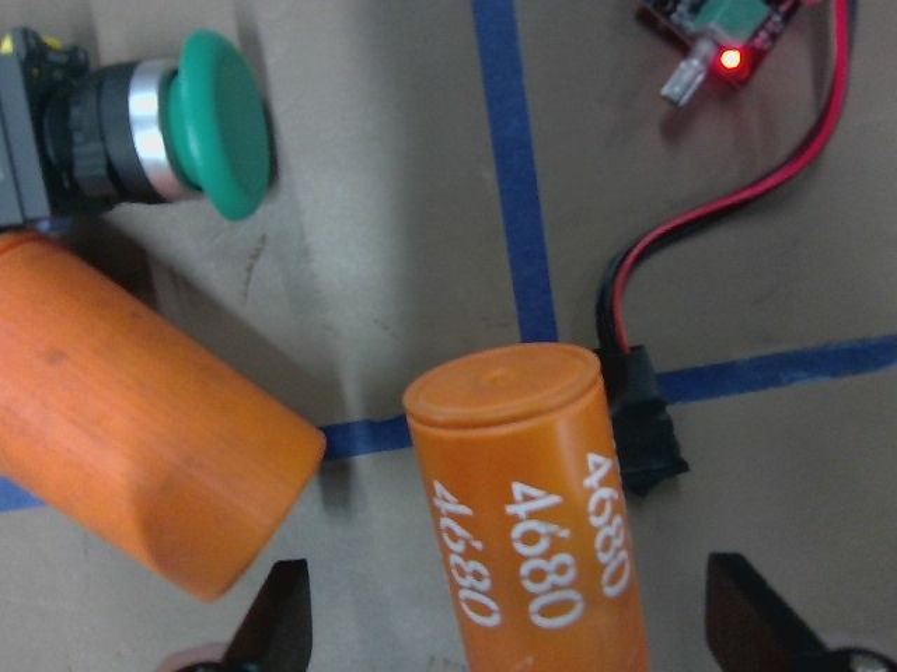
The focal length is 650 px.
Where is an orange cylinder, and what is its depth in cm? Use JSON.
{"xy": [509, 423], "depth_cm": 12.7}
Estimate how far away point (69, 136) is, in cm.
13.4
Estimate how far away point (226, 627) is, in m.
0.190
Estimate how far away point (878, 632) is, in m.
0.205
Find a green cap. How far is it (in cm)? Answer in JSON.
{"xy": [216, 132], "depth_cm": 13.1}
